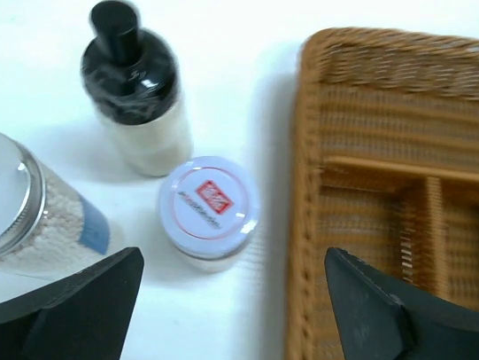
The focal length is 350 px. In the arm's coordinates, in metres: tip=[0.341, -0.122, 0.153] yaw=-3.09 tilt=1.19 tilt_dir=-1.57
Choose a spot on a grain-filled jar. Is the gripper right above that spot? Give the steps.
Grain-filled jar: at (32, 226)
Going straight down, the gripper lands at: (219, 289)
Offset right in the picture ~ -0.087 m
Offset up in the picture ~ 0.013 m
Picture right, in the arm's axes = (cos(yaw), sin(yaw)) = (cos(-3.09), sin(-3.09)) = (-0.999, -0.052)
Picture up, in the arm's axes = (-sin(yaw), cos(yaw)) = (0.052, -0.999)
Move = offset right * picture right + offset up * picture up = -0.087 * (-0.999, -0.052) + 0.013 * (0.052, -0.999) = (0.088, -0.008) m
Target = tip + move = (0.341, -0.122) + (0.088, -0.008) = (0.429, -0.130) m
Distance to move = sqrt(0.088**2 + (-0.008)**2) = 0.088 m
Lined up (within 0.02 m)? 0.088 >= 0.02, so no
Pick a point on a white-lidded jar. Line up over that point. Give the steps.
White-lidded jar: at (209, 208)
Going straight down, the gripper lands at: (219, 289)
Offset right in the picture ~ -0.010 m
Offset up in the picture ~ 0.038 m
Picture right, in the arm's axes = (cos(yaw), sin(yaw)) = (cos(-3.09), sin(-3.09)) = (-0.999, -0.052)
Picture up, in the arm's axes = (-sin(yaw), cos(yaw)) = (0.052, -0.999)
Move = offset right * picture right + offset up * picture up = -0.010 * (-0.999, -0.052) + 0.038 * (0.052, -0.999) = (0.012, -0.037) m
Target = tip + move = (0.341, -0.122) + (0.012, -0.037) = (0.353, -0.159) m
Distance to move = sqrt(0.012**2 + (-0.037)**2) = 0.039 m
Lined up before moving (within 0.02 m)? 0.039 >= 0.02, so no
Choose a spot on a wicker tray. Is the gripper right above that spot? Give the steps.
Wicker tray: at (413, 148)
Going straight down, the gripper lands at: (219, 289)
Offset right in the picture ~ 0.182 m
Offset up in the picture ~ 0.131 m
Picture right, in the arm's axes = (cos(yaw), sin(yaw)) = (cos(-3.09), sin(-3.09)) = (-0.999, -0.052)
Picture up, in the arm's axes = (-sin(yaw), cos(yaw)) = (0.052, -0.999)
Move = offset right * picture right + offset up * picture up = 0.182 * (-0.999, -0.052) + 0.131 * (0.052, -0.999) = (-0.175, -0.140) m
Target = tip + move = (0.341, -0.122) + (-0.175, -0.140) = (0.166, -0.262) m
Distance to move = sqrt((-0.175)**2 + (-0.140)**2) = 0.224 m
Lined up (within 0.02 m)? 0.224 >= 0.02, so no
